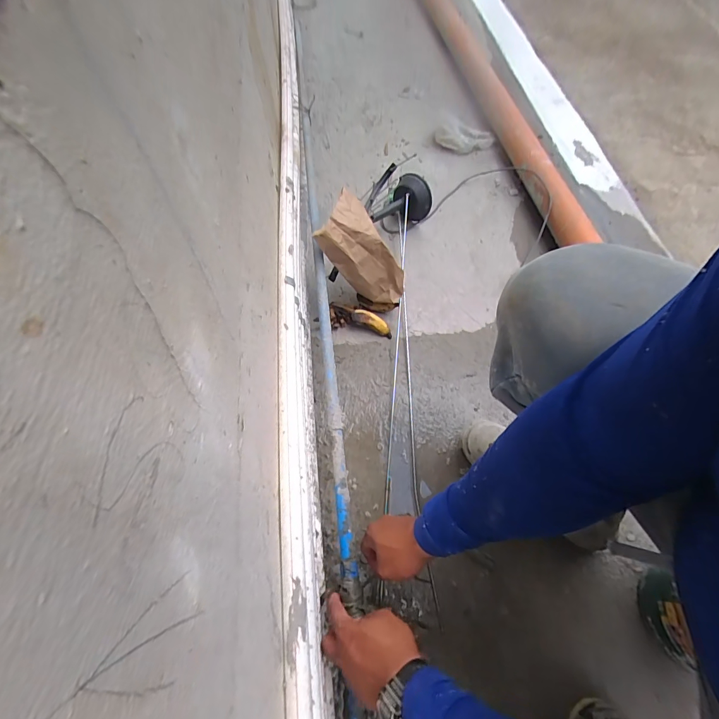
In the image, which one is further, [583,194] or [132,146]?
[583,194]

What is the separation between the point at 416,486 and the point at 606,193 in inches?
41.03

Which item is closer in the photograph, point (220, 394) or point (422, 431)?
point (220, 394)

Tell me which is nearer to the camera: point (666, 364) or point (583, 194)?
point (666, 364)

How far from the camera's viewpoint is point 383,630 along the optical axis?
1.434 feet

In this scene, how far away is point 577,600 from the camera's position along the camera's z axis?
62.6cm

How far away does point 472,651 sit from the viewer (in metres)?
0.589

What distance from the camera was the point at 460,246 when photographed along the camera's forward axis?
3.202ft

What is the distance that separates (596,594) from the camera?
0.629m

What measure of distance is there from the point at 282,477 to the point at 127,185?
36.9 cm

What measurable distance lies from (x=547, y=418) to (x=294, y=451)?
295mm

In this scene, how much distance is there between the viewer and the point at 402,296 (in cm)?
83.6

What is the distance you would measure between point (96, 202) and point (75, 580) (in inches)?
4.58

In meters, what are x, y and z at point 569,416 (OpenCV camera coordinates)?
(0.181, 0.049, 0.325)

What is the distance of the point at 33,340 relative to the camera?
0.094 metres

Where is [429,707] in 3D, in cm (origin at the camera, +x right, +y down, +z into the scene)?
(6.5, 32.1, 34.7)

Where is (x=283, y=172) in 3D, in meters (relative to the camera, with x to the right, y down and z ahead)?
(-0.140, -0.347, 0.699)

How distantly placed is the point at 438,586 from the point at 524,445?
0.399m

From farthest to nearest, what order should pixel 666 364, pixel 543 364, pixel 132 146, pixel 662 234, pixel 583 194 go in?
pixel 662 234
pixel 583 194
pixel 543 364
pixel 666 364
pixel 132 146

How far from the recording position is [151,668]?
5.52 inches

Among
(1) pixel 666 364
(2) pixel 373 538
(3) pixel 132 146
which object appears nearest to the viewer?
(3) pixel 132 146

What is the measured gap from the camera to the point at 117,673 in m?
0.119

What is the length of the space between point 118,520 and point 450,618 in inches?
25.46
